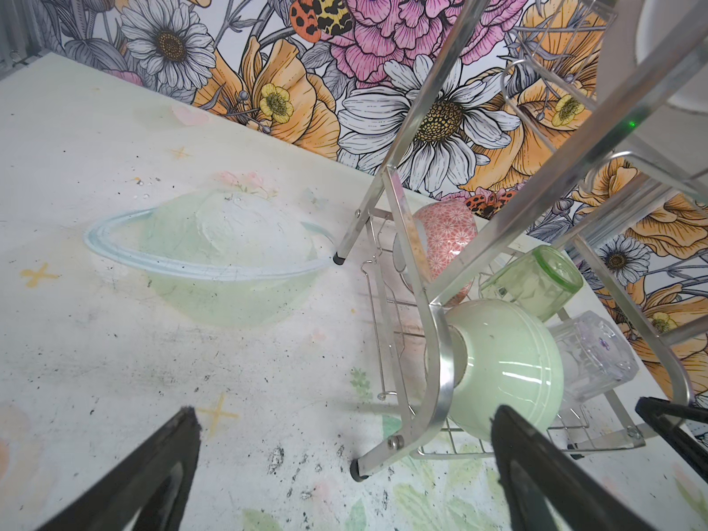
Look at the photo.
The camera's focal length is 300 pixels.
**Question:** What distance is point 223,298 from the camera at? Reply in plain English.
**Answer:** As far as I can tell, point 223,298 is 30.5 cm from the camera.

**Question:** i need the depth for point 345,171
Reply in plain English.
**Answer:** Point 345,171 sits 55.8 cm from the camera.

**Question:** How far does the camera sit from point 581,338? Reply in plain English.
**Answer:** As far as I can tell, point 581,338 is 30.5 cm from the camera.

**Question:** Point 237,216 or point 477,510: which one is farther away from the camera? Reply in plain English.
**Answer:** For point 237,216 versus point 477,510, the deeper object is point 237,216.

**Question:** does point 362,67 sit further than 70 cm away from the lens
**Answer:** No

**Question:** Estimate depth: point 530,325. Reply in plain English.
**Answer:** The estimated depth of point 530,325 from the camera is 24.0 cm.

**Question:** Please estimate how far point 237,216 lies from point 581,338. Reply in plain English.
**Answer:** Straight-line distance, point 237,216 to point 581,338: 40.3 cm.

